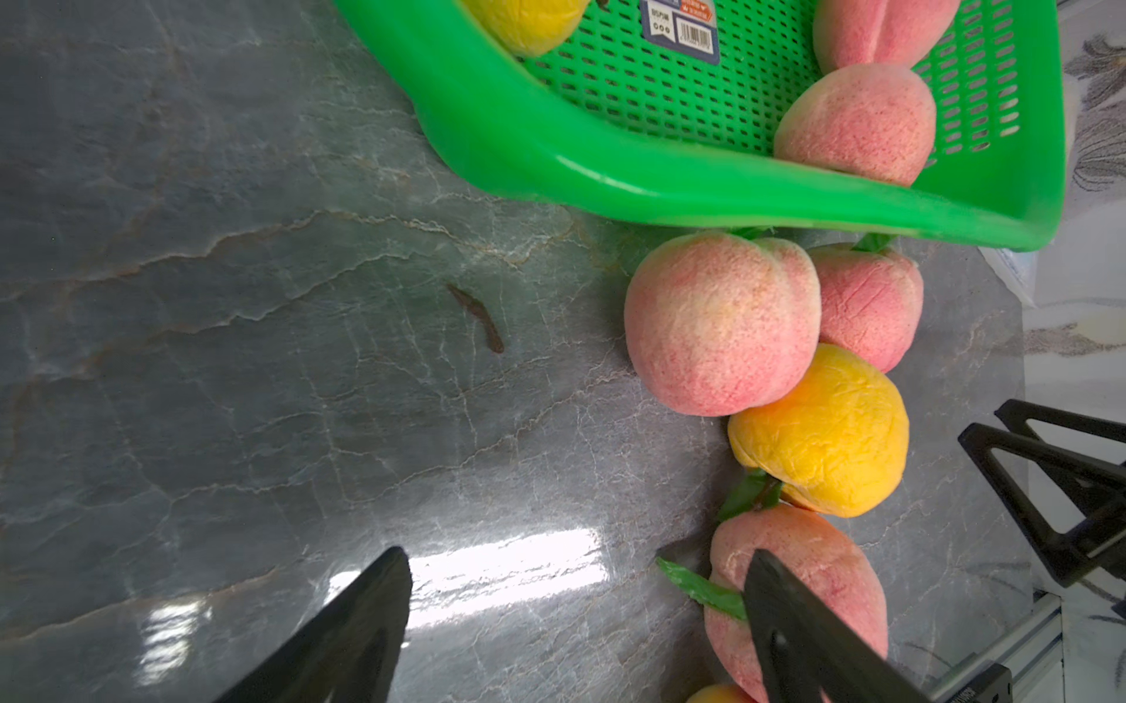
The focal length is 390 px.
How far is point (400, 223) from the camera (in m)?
0.144
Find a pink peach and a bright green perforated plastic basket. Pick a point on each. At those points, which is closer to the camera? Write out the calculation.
Pink peach: pixel (721, 296), depth ≈ 13.4 cm
Bright green perforated plastic basket: pixel (569, 130), depth ≈ 6.9 cm
Depths: 6.9 < 13.4
Answer: bright green perforated plastic basket
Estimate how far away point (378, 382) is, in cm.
13.9
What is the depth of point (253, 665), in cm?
12.0
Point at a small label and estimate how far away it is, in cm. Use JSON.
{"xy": [678, 23], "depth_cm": 20.0}
